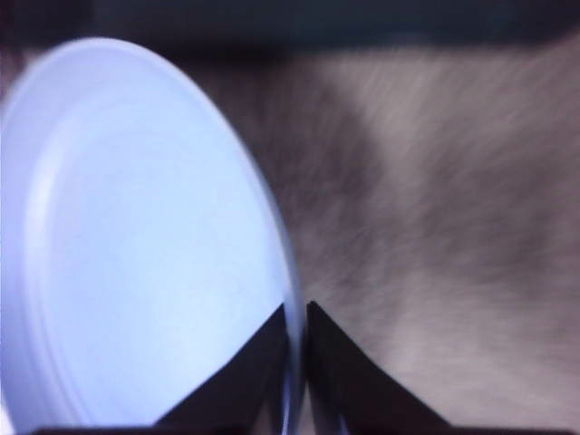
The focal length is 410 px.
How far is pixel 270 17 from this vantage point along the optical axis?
5.90 inches

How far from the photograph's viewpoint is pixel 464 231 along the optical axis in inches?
5.32

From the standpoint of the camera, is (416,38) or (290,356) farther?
(416,38)

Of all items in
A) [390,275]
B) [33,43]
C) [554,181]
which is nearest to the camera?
[554,181]

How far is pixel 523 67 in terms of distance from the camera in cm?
12.3

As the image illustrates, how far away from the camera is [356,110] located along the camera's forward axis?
0.474ft

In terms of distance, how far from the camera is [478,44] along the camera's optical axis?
0.12 metres

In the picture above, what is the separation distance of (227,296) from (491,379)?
0.307 ft

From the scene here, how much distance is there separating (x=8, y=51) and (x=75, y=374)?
16.9 centimetres

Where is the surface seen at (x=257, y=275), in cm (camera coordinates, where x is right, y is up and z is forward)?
(-1.3, -2.0, 13.7)

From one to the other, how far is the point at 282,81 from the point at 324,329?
96 mm

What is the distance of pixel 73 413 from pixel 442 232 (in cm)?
18.7

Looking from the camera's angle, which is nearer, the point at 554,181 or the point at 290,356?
the point at 290,356

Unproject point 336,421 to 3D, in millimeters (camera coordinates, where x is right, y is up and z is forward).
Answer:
(7, -36, 72)

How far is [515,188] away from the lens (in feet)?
0.42

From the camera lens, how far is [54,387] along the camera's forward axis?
20.1cm

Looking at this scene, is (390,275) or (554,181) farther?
(390,275)

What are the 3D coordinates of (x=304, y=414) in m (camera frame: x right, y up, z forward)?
(0.003, -0.075, 0.156)

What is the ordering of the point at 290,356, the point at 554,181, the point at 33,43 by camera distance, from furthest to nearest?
the point at 33,43, the point at 554,181, the point at 290,356

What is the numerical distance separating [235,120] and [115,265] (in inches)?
3.37

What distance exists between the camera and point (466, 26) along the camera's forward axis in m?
0.12

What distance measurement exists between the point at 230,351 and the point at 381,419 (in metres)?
0.09

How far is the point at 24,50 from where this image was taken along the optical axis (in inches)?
8.18
